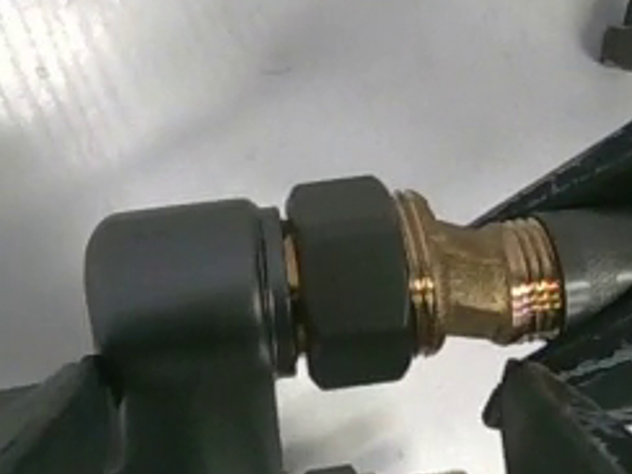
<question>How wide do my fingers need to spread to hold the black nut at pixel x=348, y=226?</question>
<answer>The black nut at pixel x=348, y=226 is approximately 1.6 cm in width.</answer>
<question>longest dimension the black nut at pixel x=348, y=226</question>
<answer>Measured end to end, the black nut at pixel x=348, y=226 is approximately 3.1 cm.</answer>
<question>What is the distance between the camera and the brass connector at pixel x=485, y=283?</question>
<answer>The camera depth at the brass connector at pixel x=485, y=283 is 15.5 cm.</answer>
